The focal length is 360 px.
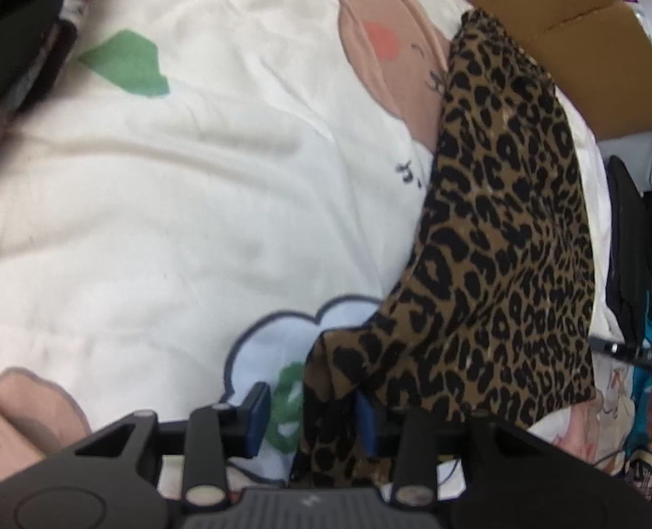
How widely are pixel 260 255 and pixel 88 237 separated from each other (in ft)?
0.219

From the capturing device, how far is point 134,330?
0.108 meters

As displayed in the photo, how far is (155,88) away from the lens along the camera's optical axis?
0.121 m

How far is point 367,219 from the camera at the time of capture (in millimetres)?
167

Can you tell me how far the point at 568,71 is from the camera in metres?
0.278

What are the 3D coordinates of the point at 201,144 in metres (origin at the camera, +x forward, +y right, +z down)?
(0.128, -0.048, -0.048)

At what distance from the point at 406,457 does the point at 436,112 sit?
20.2 cm

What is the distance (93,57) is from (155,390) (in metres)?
0.140

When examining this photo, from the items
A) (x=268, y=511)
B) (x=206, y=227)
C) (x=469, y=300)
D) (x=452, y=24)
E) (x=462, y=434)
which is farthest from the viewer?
(x=452, y=24)

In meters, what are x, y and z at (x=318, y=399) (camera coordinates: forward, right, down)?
(0.135, -0.003, 0.054)

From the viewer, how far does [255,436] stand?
0.090m

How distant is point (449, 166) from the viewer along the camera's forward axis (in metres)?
0.194

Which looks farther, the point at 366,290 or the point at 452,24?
the point at 452,24

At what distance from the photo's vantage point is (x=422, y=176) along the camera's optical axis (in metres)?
0.187

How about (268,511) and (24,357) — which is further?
(24,357)

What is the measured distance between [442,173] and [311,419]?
0.483ft

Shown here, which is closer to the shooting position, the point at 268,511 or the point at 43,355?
the point at 268,511

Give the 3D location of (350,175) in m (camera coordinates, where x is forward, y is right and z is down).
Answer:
(0.162, 0.011, -0.042)

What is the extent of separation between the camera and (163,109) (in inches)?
4.76

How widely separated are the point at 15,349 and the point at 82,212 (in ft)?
0.180

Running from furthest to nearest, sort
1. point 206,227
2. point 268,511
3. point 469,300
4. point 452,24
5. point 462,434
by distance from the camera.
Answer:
1. point 452,24
2. point 469,300
3. point 206,227
4. point 462,434
5. point 268,511

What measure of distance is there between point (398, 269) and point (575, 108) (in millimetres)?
361

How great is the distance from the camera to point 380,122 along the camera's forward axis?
17.8cm
